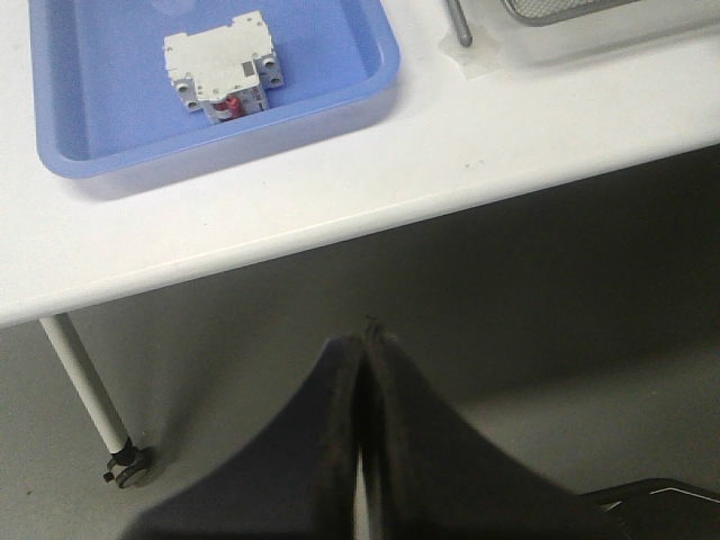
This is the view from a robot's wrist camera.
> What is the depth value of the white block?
38.1 centimeters.
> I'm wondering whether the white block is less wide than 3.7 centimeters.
No.
